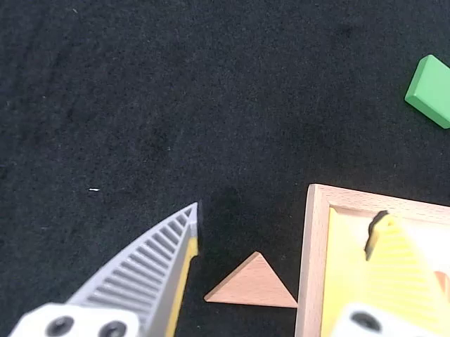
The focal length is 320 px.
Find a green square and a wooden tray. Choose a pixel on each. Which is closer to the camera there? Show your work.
Green square: at (430, 90), depth: about 19.9 cm
Wooden tray: at (313, 266), depth: about 15.2 cm
Comparison: 15.2 < 19.9
Answer: wooden tray
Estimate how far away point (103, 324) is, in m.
0.07
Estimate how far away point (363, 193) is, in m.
0.17
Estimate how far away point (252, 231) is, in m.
0.17
